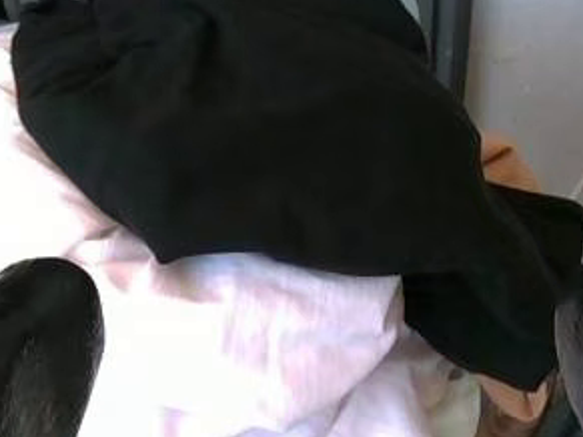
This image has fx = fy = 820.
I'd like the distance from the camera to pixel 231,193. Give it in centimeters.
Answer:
26.0
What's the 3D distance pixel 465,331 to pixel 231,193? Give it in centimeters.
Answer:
11.3
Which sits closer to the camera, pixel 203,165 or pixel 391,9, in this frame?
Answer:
pixel 203,165
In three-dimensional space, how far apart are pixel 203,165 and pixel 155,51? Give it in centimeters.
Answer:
7.7
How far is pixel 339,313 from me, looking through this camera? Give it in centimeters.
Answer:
26.8
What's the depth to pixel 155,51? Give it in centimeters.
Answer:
31.9
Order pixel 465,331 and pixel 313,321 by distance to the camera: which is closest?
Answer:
pixel 313,321
